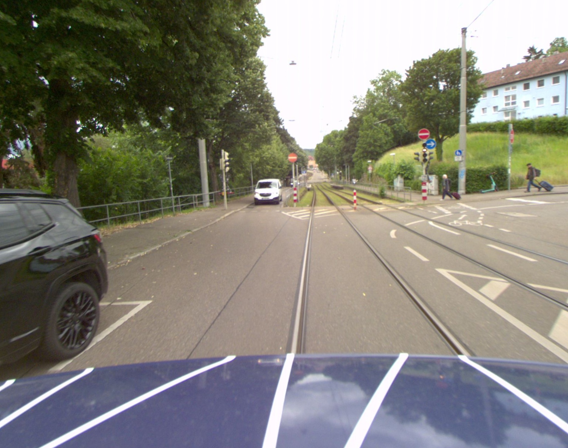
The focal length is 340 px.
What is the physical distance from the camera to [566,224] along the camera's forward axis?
1038 cm

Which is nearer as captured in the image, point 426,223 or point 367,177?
point 426,223

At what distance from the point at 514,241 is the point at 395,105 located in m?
66.4

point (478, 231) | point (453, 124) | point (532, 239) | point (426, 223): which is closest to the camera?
point (532, 239)

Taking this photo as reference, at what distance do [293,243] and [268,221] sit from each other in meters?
5.51

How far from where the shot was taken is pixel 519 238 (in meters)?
8.64

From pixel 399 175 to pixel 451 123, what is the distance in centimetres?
879

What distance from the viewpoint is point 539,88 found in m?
47.2

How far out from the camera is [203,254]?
861 centimetres

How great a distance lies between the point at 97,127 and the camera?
12.0 meters

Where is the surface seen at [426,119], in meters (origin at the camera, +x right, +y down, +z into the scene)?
(16.30, -12.00, 37.20)

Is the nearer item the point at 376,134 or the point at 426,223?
the point at 426,223

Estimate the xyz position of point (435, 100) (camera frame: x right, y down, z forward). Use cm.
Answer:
(1561, -1275, 3316)

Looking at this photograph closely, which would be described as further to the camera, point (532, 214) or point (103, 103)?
point (532, 214)

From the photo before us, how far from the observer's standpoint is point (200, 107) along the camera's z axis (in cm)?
972

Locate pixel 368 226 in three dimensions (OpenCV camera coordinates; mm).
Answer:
(2994, 63, 11978)

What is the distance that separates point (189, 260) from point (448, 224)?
346 inches

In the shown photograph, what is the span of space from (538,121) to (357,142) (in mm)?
35311

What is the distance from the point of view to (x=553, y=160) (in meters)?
26.7

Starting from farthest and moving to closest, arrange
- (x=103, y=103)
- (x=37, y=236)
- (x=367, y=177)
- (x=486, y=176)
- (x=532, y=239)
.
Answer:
1. (x=367, y=177)
2. (x=486, y=176)
3. (x=103, y=103)
4. (x=532, y=239)
5. (x=37, y=236)

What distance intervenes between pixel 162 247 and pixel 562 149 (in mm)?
36897

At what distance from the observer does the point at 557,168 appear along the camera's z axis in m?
23.6

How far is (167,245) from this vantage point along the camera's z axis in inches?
389
